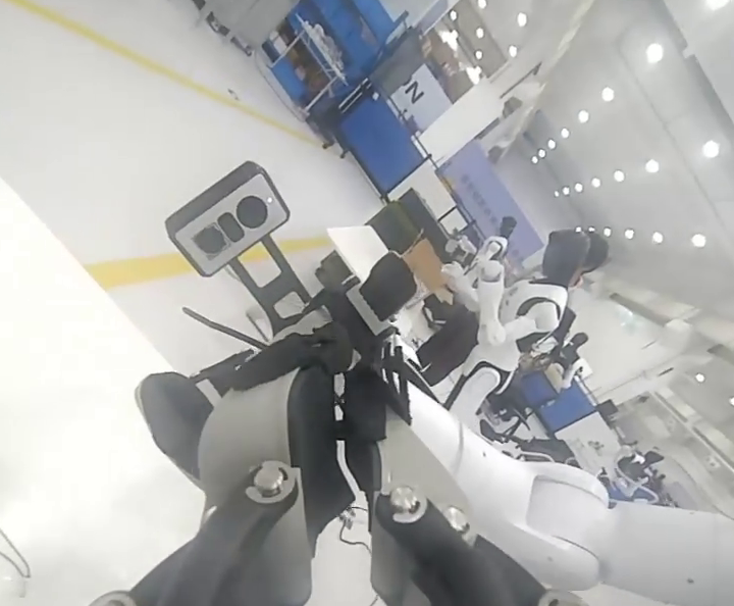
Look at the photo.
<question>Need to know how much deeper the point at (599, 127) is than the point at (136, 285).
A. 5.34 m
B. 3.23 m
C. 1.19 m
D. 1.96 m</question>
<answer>A</answer>
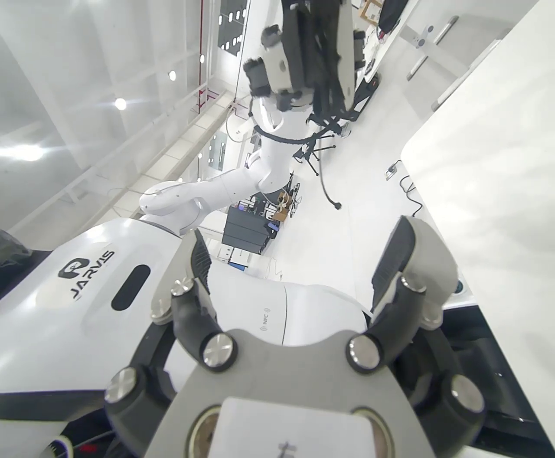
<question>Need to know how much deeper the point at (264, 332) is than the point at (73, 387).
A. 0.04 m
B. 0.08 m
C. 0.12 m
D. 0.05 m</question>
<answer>C</answer>
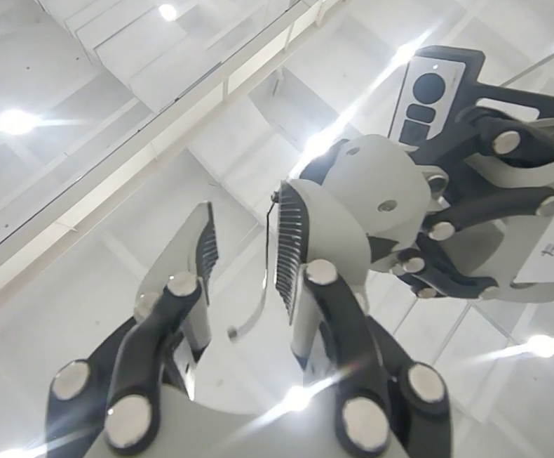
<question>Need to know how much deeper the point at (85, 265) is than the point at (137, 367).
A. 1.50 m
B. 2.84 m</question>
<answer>B</answer>
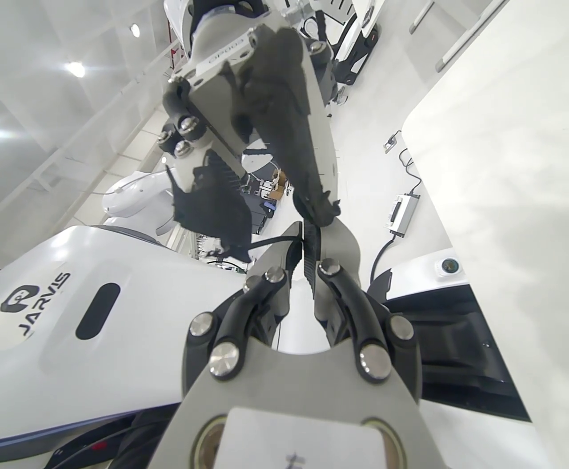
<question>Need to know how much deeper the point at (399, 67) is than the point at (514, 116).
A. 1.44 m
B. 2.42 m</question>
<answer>A</answer>
